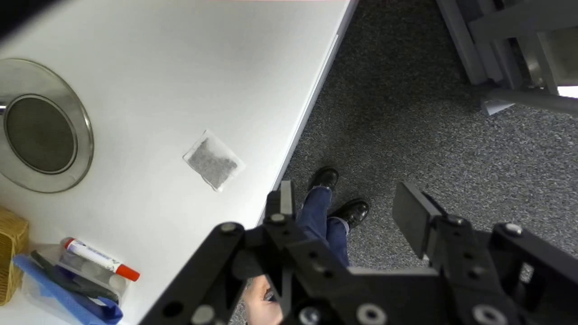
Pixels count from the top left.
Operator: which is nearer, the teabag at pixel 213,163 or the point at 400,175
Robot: That would be the teabag at pixel 213,163.
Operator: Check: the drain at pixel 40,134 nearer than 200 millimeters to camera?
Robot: No.
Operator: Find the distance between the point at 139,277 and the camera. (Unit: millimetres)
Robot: I'd estimate 581 millimeters.
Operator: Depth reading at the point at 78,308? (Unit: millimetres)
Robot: It's 497 millimeters away.
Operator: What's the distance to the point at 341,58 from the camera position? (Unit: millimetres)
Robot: The point at 341,58 sits about 1327 millimeters away.
